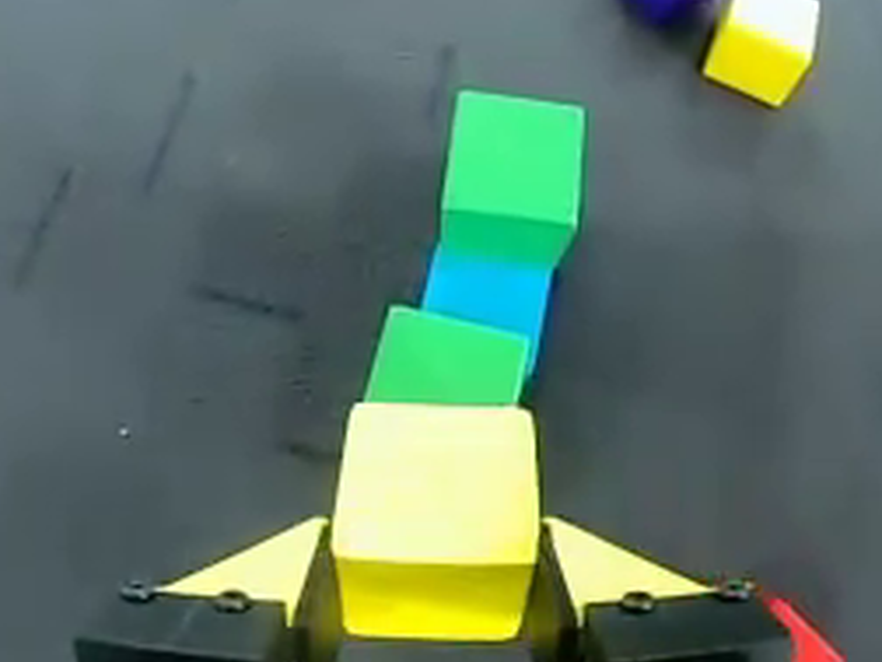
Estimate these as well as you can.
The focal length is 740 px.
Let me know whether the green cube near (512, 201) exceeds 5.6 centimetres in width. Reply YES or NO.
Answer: NO
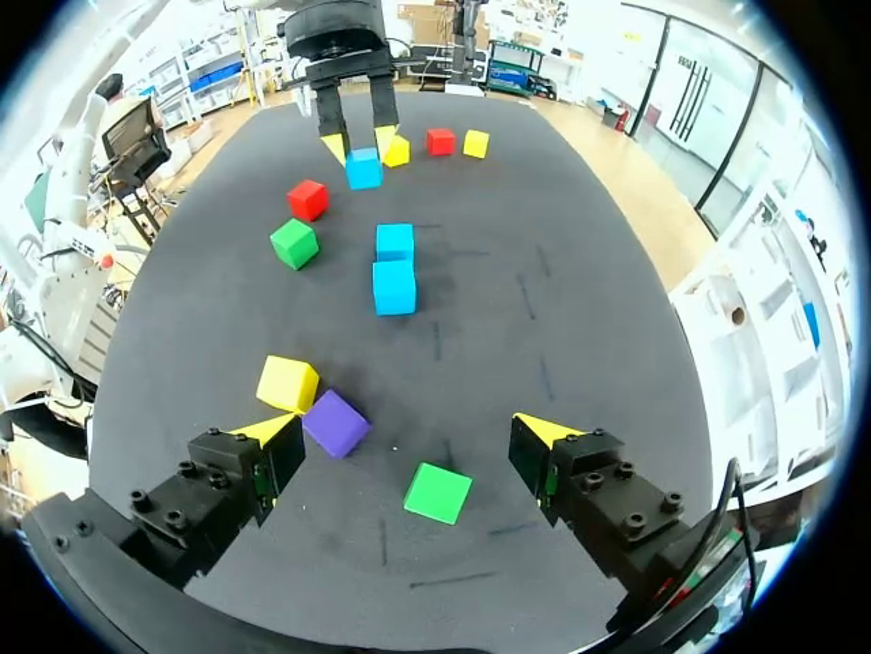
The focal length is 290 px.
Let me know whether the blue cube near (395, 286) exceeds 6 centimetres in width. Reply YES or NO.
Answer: NO
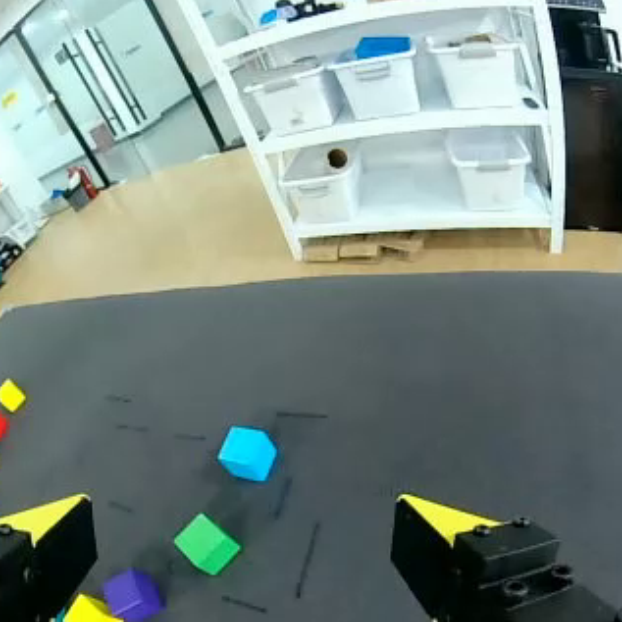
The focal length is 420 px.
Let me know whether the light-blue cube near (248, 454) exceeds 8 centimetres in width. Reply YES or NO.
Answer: NO
